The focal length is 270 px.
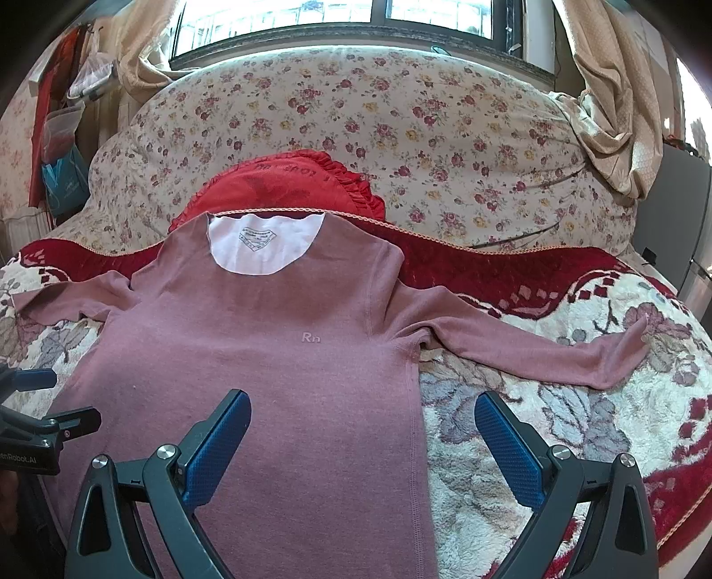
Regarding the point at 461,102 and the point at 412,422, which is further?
the point at 461,102

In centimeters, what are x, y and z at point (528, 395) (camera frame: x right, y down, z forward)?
(18.1, 8.5, 24.3)

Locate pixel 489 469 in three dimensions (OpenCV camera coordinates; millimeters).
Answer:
(101, 118, 171)

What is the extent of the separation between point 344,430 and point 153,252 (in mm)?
449

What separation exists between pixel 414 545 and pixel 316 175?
1.525ft

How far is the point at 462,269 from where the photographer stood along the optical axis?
1.376 feet

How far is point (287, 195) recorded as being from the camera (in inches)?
14.80

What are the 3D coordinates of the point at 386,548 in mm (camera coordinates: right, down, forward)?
(18, 147, 126)

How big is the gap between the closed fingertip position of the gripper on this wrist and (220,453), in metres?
0.072

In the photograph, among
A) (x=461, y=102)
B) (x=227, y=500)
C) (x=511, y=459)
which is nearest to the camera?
(x=511, y=459)

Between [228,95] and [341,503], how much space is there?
751mm

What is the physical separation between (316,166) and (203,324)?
302mm

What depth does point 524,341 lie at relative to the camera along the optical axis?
1.045ft

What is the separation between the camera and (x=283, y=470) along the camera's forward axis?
166 millimetres

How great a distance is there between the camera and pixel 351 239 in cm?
35.0

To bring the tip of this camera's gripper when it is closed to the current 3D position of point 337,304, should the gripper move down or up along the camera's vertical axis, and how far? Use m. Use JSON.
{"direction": "up", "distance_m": 0.050}

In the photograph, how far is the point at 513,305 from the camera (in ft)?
1.301

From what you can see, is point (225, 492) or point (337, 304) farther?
point (337, 304)

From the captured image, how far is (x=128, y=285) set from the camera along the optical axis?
1.055 feet

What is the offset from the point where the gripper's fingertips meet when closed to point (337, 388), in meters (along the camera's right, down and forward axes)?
(-0.019, 0.027, 0.104)

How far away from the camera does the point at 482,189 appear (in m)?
0.478

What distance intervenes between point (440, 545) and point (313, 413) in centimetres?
14.2

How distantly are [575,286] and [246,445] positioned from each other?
1.734 ft

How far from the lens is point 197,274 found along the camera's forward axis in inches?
12.51

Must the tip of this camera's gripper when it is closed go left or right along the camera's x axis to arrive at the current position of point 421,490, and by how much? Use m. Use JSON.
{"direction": "right", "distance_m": 0.042}

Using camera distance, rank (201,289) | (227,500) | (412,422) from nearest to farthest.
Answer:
(227,500)
(412,422)
(201,289)

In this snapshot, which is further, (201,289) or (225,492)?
(201,289)
